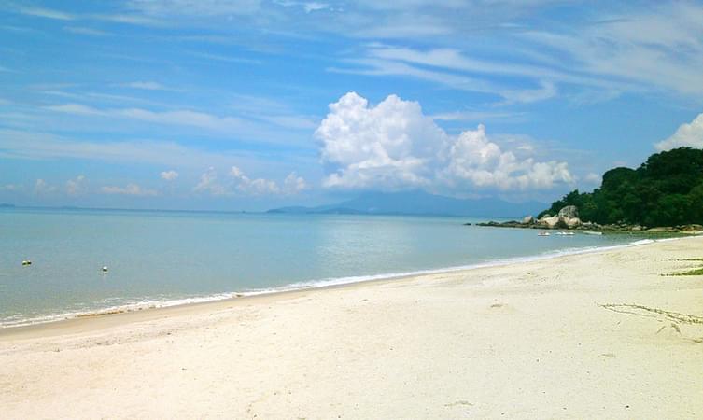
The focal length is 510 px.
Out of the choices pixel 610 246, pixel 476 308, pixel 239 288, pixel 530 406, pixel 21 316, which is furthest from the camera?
pixel 610 246

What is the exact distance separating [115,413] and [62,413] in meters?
0.75

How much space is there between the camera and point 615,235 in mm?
74562

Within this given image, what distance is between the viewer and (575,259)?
94.1ft

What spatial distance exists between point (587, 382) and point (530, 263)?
2245 cm

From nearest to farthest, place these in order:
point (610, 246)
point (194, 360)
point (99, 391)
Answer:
point (99, 391) < point (194, 360) < point (610, 246)

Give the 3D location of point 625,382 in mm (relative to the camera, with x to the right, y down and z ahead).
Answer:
(3665, 2308, 6855)

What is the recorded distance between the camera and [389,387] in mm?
7102

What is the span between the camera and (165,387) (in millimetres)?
7500

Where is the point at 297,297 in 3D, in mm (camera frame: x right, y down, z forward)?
(-1928, 3108, 18219)

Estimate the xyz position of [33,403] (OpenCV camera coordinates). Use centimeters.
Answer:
(-447, 272, 718)

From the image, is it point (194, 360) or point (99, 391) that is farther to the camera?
point (194, 360)

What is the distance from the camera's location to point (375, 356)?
28.4ft

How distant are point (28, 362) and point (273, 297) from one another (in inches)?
402

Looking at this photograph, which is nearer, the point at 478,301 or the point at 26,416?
the point at 26,416

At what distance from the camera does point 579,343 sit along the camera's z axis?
29.1 ft

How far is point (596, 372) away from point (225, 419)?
514cm

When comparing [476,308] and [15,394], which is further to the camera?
[476,308]

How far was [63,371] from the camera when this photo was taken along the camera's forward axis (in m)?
8.69

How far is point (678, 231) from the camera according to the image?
2874 inches

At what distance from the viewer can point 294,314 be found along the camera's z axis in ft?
42.4

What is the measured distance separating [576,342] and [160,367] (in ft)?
23.5

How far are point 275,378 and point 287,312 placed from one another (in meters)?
5.79
